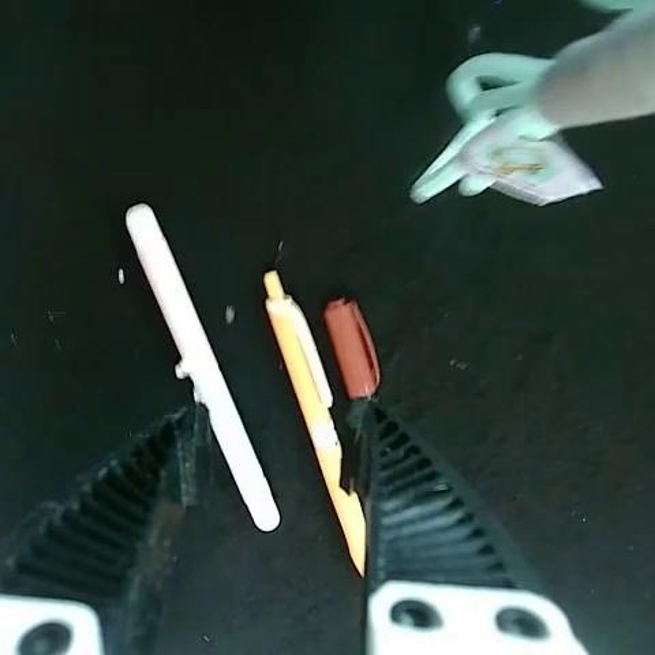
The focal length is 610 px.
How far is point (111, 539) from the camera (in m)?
0.093
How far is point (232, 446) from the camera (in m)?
0.261
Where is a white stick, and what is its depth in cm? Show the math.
Location: (199, 365)
Endpoints: (131, 209), (265, 531)
Apparent size = √((265 - 131)² + (531 - 209)²) = 349 px
Physical size ≈ 15.0 cm
Depth = focal length · physical size / apparent size = 610 · 15.0 / 349 = 26.2 cm
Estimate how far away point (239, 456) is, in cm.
26.1
